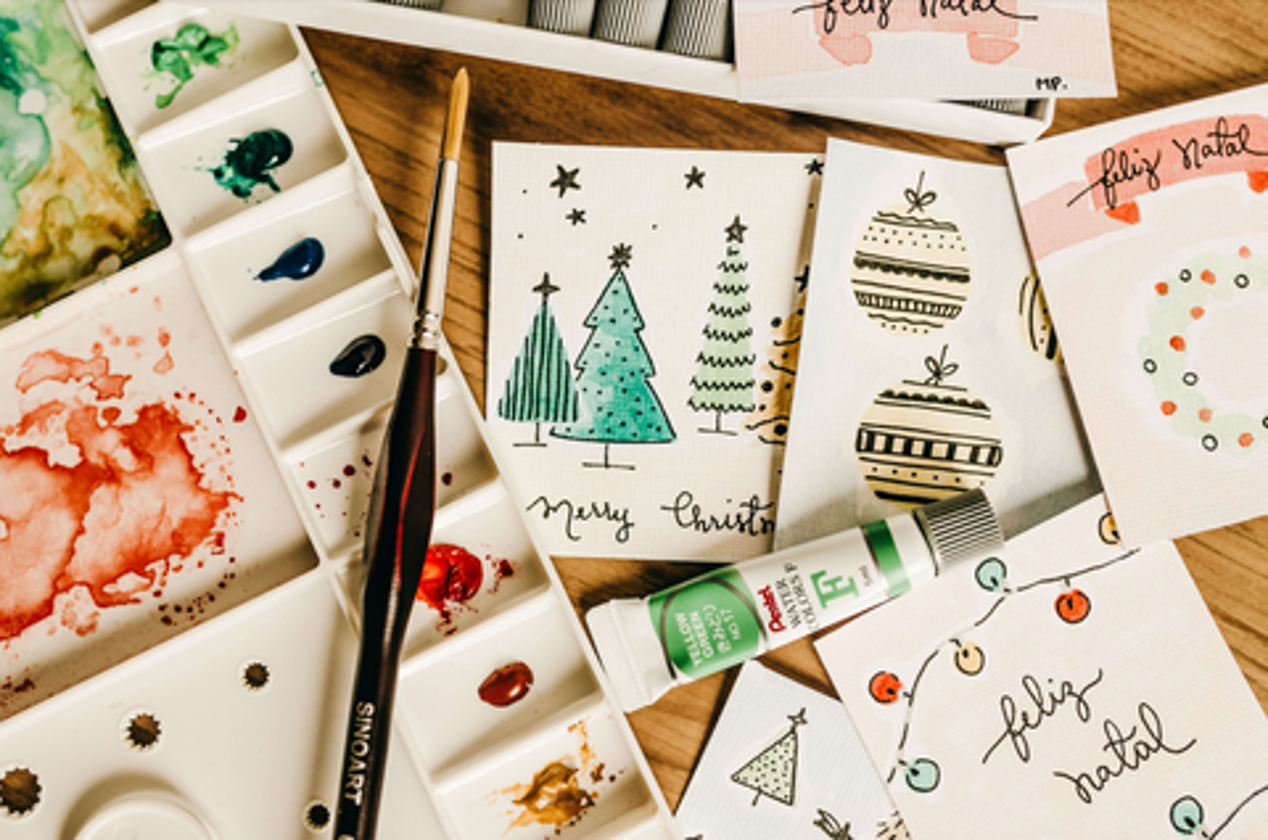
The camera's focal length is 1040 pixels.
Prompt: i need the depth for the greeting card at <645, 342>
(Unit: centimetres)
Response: roughly 18 cm

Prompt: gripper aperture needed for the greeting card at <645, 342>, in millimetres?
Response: roughly 69 mm

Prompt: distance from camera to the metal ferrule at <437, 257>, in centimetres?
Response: roughly 17 cm

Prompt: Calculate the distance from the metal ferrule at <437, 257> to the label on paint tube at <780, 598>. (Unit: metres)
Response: roughly 0.08 m

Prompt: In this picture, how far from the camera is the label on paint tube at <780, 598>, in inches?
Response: roughly 7 in

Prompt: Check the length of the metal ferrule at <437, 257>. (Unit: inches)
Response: roughly 1 in

